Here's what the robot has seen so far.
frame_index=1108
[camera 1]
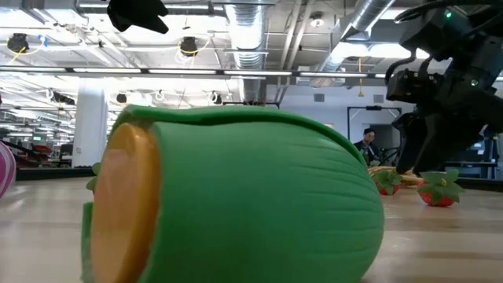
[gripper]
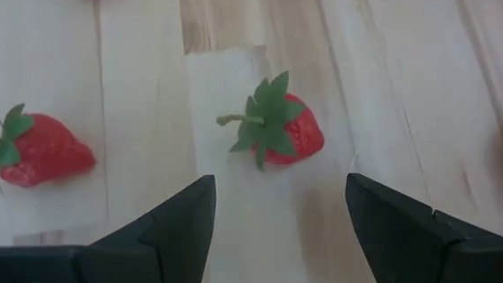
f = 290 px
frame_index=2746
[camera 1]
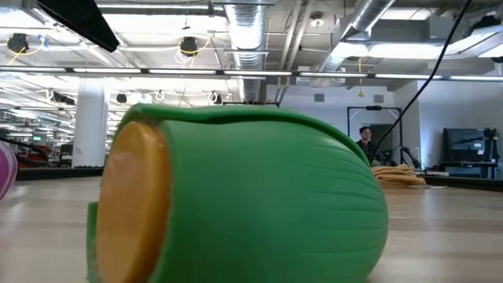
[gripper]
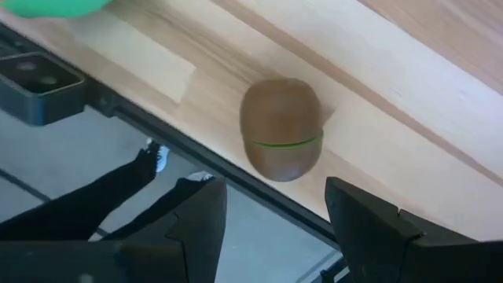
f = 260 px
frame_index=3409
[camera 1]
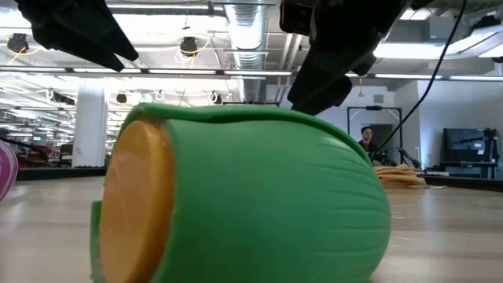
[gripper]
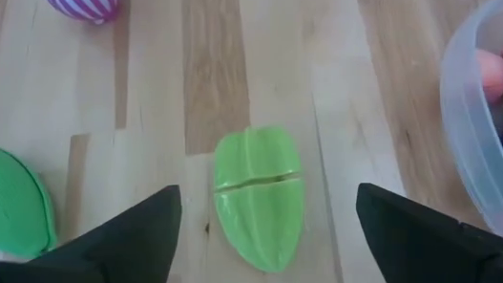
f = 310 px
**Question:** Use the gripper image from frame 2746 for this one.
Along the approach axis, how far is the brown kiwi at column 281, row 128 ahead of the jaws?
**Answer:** 1.7 in or so.

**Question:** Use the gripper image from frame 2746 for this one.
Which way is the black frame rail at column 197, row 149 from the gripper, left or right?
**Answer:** The answer is left.

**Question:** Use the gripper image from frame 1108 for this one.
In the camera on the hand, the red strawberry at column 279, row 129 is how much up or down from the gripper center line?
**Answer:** 0.6 in up relative to the gripper axis.

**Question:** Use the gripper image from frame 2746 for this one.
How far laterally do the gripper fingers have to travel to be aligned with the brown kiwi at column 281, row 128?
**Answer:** 0.2 in to the right, approximately.

